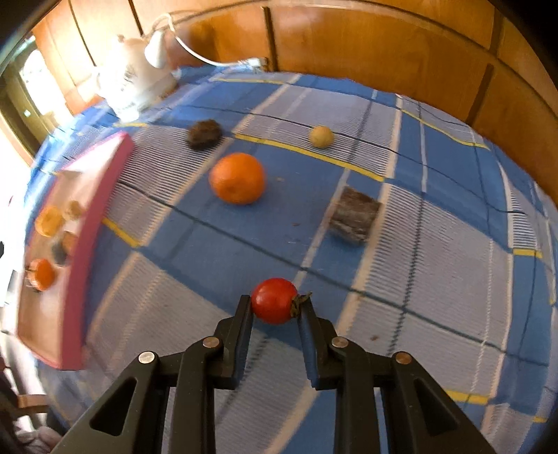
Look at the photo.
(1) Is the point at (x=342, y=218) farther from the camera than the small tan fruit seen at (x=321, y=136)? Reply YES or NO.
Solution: NO
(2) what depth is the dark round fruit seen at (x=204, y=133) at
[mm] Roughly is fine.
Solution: 194 mm
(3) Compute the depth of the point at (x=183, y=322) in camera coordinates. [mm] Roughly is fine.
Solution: 131 mm
